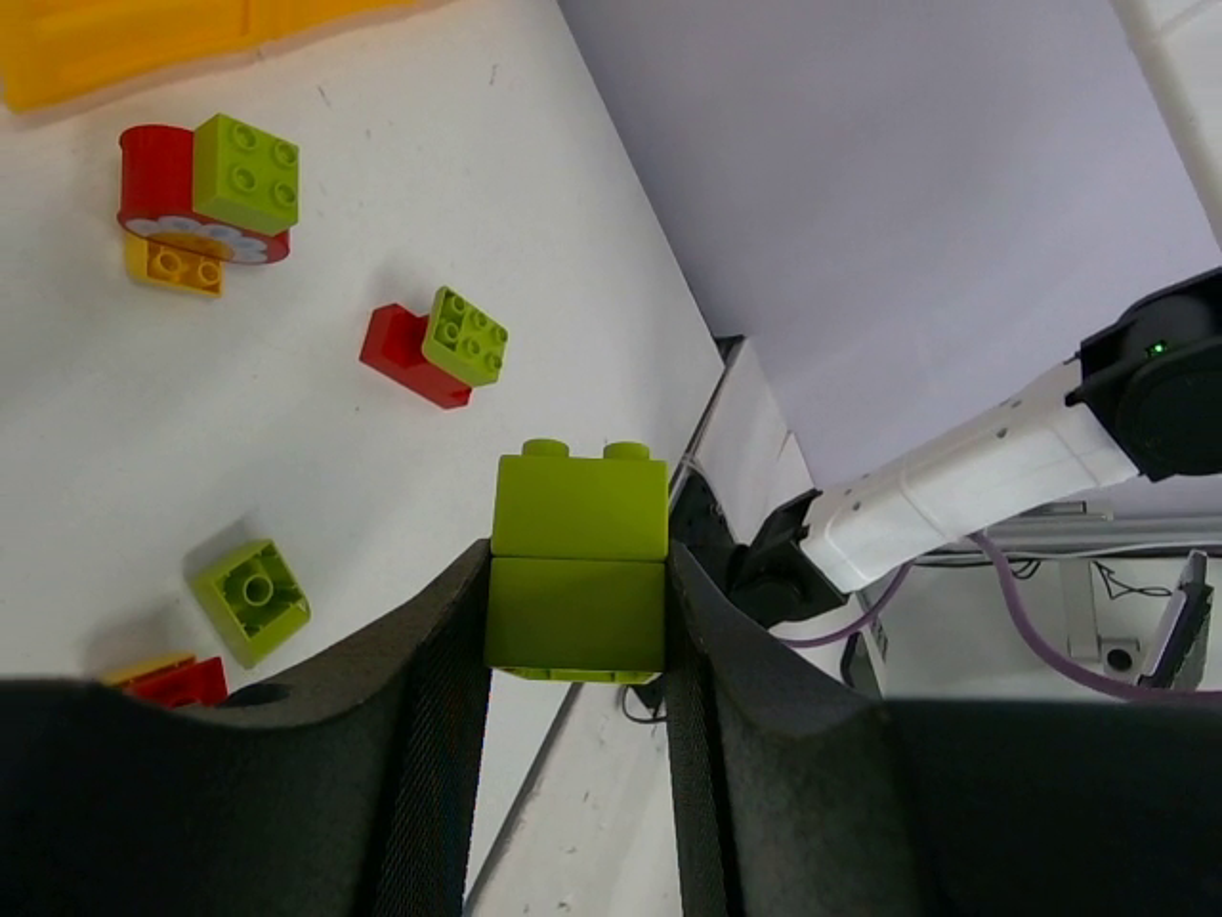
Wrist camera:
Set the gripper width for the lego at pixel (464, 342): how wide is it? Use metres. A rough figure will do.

Close to 0.04 m.

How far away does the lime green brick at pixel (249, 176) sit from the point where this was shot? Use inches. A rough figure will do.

It's 11 in away.

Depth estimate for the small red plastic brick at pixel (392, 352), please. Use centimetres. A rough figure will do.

About 39 cm from the camera.

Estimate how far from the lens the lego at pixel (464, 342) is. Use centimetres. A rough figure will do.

Roughly 38 cm.

